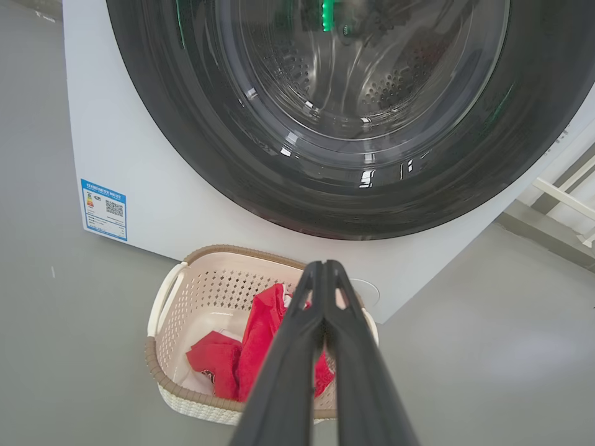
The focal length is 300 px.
Of the two, point (147, 220) and point (115, 144), which one is farther back? Tell me briefly.
I'd go with point (147, 220).
Depth reading at point (77, 71)? Tell me briefly.
About 37.4 cm.
What distance separates point (103, 275) from the camera? Tell me briefly.
Its depth is about 51.1 cm.
Say which is nearer to the lens: point (489, 170) or point (435, 386). Tell me briefly.
Point (489, 170), by the look of it.
